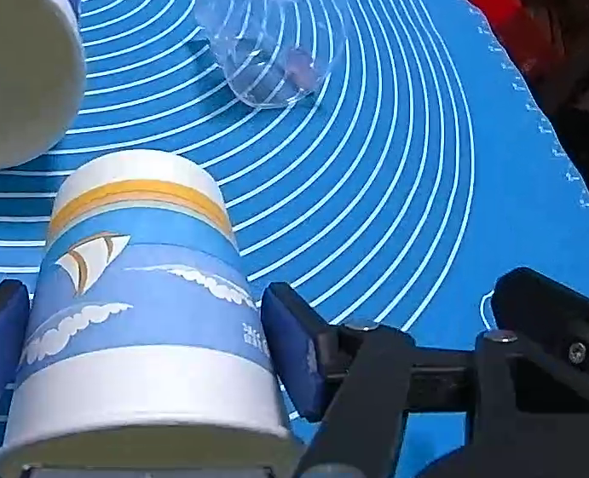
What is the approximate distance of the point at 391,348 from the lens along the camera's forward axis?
0.328 feet

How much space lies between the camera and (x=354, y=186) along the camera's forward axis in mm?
274

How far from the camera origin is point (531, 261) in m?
0.299

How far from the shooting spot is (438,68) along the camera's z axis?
372 mm

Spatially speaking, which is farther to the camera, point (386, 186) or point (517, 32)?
point (517, 32)

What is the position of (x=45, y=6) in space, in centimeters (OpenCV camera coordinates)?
(-6.7, -6.4, 15.7)

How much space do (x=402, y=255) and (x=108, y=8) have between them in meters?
0.176

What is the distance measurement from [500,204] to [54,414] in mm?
267

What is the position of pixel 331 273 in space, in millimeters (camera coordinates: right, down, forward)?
(14, 13, 239)

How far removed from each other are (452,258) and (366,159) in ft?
0.196

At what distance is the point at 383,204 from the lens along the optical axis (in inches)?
10.85

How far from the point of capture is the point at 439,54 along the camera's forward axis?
0.385 m

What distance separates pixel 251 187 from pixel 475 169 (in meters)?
0.136

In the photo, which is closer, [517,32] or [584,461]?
[584,461]

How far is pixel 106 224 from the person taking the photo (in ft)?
0.434

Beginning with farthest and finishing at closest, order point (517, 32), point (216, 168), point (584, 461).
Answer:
1. point (517, 32)
2. point (216, 168)
3. point (584, 461)

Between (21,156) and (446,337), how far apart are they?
17.1 centimetres

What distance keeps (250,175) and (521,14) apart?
0.739m

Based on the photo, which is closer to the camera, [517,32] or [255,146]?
[255,146]

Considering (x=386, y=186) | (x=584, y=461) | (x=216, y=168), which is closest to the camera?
(x=584, y=461)

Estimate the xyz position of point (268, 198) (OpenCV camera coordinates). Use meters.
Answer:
(-0.010, -0.016, 0.249)

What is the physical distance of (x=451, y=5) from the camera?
0.444 metres

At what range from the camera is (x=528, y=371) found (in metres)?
0.096
